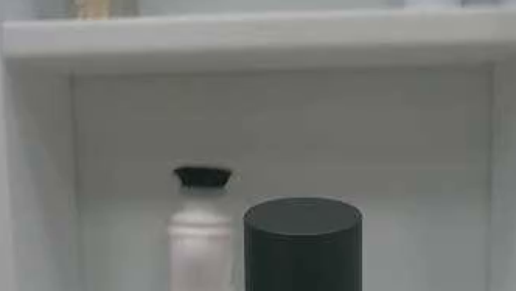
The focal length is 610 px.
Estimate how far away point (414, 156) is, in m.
0.38
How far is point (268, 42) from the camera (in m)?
0.29
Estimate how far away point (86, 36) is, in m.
0.30
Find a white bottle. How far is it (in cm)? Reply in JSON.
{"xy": [199, 232], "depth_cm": 34.2}
